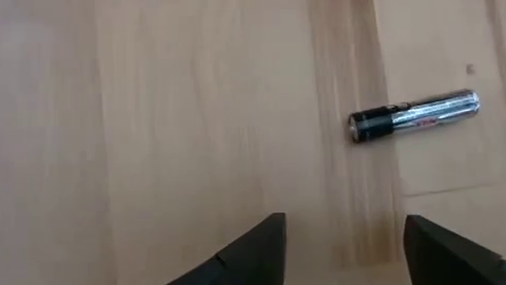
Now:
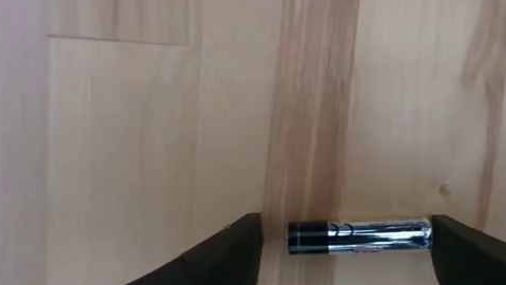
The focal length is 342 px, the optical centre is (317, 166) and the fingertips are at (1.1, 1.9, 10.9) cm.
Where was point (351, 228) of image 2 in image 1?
[409, 105]
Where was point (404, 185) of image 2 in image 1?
[438, 69]
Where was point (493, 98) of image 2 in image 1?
out of view
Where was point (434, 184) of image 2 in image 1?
[461, 66]
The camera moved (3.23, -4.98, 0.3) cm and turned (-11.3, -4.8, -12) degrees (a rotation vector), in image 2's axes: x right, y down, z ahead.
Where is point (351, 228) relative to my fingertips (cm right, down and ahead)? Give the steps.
In image 1: (409, 105)
Lens distortion: small
Without the rotation = (409, 105) rotated by (11.3, 4.8, 12) degrees = (465, 55)
Disparity in y = 55 - 228 = -173 px
Pixels from centre = 55 - 166 = -111 px
Depth = (focal length * move down - pixels from centre * move ahead) / disparity = (342 * (-4.98) - (-111) * 0.3) / (-173) = (-1703.16 - (-33.3)) / (-173) = -1669.86 / (-173) = 9.7 cm
Right of the camera = (x - centre x) * depth / focal length = (351 - 317) * 9.7 / 342 = 1.0 cm
Down from the camera = (y - centre y) * depth / focal length = (228 - 166) * 9.7 / 342 = 1.8 cm
Offset = (right, down, depth) - fingertips = (1.0, 1.8, 9.7) - (1.1, 1.9, 10.9) = (-0.1, -0.1, -1.2) cm
If I closed now, would that point be between the fingertips? yes
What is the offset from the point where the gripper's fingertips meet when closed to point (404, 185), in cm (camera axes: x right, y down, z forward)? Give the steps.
In image 1: (438, 69)
Lens distortion: small
Without the rotation = (438, 69) rotated by (11.3, 4.8, 12) degrees = (509, 21)
Disparity in y = 21 - 185 = -164 px
Pixels from centre = 21 - 166 = -145 px
Depth = (focal length * move down - pixels from centre * move ahead) / disparity = (342 * (-4.98) - (-145) * 0.3) / (-164) = (-1703.16 - (-43.5)) / (-164) = -1659.66 / (-164) = 10.1 cm
Right of the camera = (x - centre x) * depth / focal length = (404 - 317) * 10.1 / 342 = 2.6 cm
Down from the camera = (y - centre y) * depth / focal length = (185 - 166) * 10.1 / 342 = 0.6 cm
Offset = (right, down, depth) - fingertips = (2.6, 0.6, 10.1) - (1.1, 1.9, 10.9) = (1.5, -1.3, -0.8) cm
If I closed now, would that point be between the fingertips? maybe
